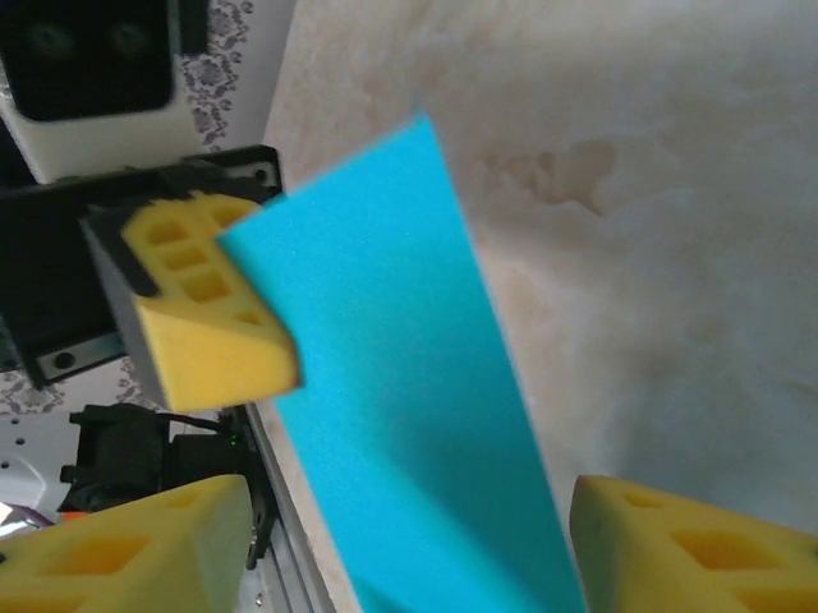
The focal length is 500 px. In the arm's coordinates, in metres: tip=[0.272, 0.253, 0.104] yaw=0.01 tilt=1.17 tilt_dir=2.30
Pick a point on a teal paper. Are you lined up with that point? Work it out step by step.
Teal paper: pixel (407, 422)
Where the gripper would land if it went straight down: (442, 500)
Offset right in the image ≈ 0.000 m
Offset up in the image ≈ 0.015 m
Image right, in the arm's axes = (cos(yaw), sin(yaw)) = (cos(0.01), sin(0.01)) = (1.000, 0.010)
Image up, in the arm's axes = (-sin(yaw), cos(yaw)) = (-0.010, 1.000)
Move = offset right × image right + offset up × image up = 0.000 × (1.000, 0.010) + 0.015 × (-0.010, 1.000) = (0.000, 0.015) m
Target = tip + move = (0.272, 0.253) + (0.000, 0.015) = (0.272, 0.268) m
Length of the move = √(0.000² + 0.015²) = 0.015 m
Lined up (within 0.02 m)? 0.015 < 0.02, so yes
